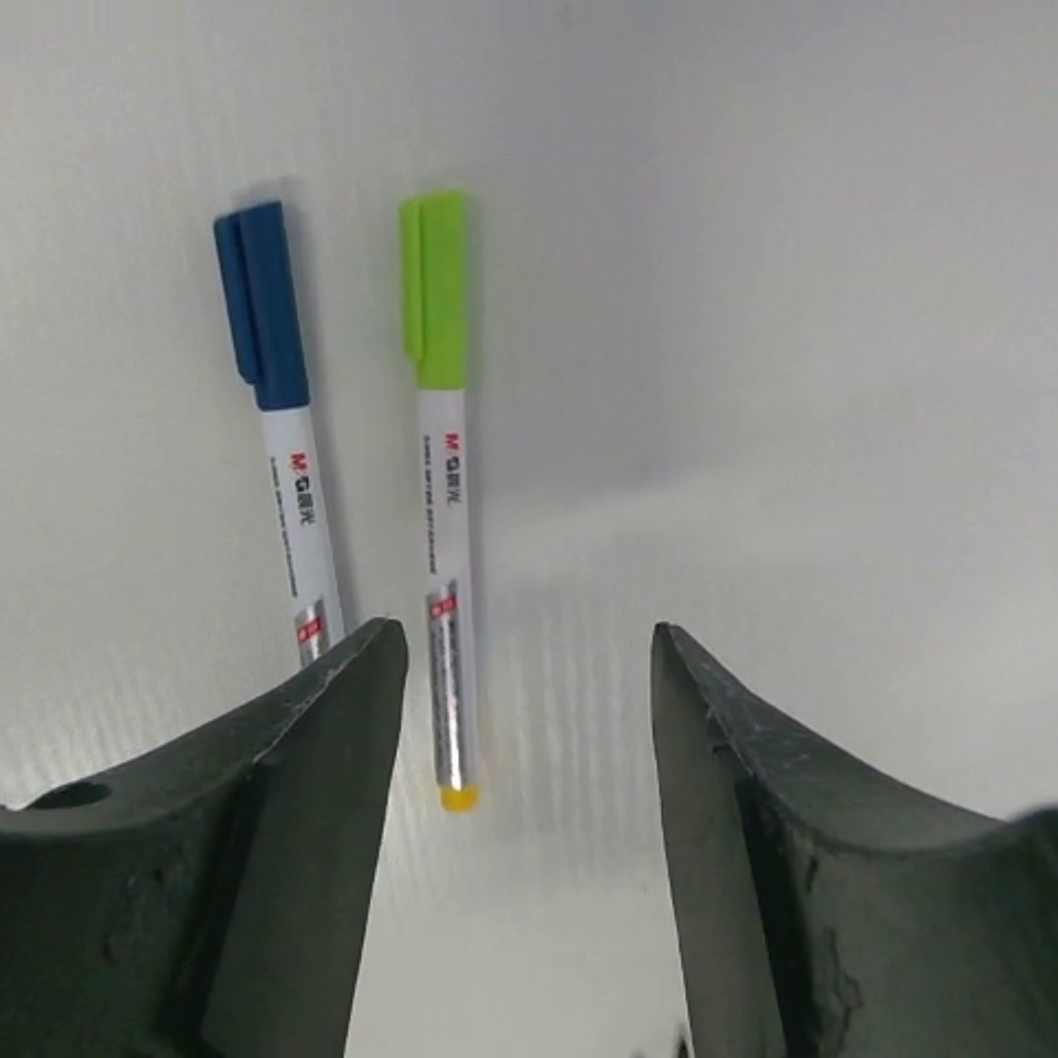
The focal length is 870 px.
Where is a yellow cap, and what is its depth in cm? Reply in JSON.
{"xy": [463, 799], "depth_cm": 20.6}
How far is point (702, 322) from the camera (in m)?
0.199
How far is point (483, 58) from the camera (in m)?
0.178
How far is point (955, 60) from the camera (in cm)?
19.9
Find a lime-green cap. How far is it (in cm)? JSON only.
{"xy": [435, 219], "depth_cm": 17.8}
